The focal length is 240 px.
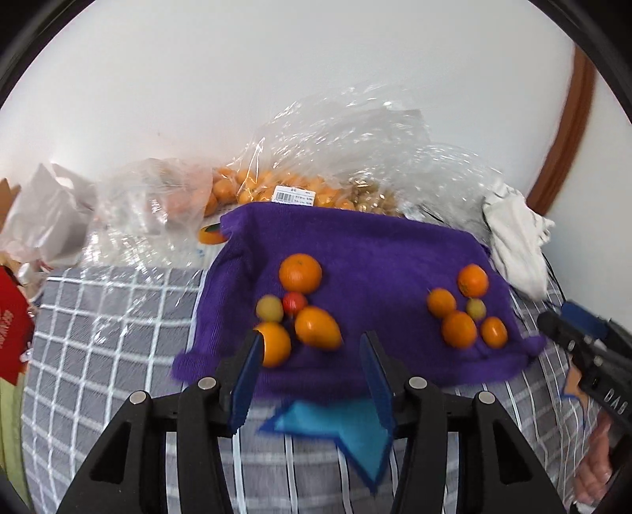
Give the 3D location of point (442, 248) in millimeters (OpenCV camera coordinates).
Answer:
(186, -37, 311)

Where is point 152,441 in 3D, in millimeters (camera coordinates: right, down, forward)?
(-49, 51, 49)

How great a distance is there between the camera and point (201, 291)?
0.746ft

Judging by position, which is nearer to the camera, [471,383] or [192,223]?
[471,383]

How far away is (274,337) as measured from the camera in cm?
18.3

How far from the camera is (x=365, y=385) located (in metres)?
0.162

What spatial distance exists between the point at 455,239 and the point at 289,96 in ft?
1.077

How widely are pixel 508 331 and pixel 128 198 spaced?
19.26 inches

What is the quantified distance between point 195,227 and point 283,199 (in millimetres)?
124

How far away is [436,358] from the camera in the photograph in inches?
8.42

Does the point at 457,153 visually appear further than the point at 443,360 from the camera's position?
Yes

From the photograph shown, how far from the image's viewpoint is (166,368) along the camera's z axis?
174 millimetres

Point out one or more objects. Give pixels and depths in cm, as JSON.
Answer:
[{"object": "yellowish fruit", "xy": [269, 309], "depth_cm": 20.8}, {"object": "purple towel", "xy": [356, 245], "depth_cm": 30.1}, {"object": "white cloth", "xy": [514, 237], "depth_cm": 29.4}, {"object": "small red fruit", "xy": [294, 303], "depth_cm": 21.6}]

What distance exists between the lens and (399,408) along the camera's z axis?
6.7 centimetres

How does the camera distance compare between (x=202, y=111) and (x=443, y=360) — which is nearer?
(x=443, y=360)

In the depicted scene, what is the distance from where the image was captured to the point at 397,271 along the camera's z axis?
282mm

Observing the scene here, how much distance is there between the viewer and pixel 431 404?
0.205 feet

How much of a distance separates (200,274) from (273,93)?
285 mm
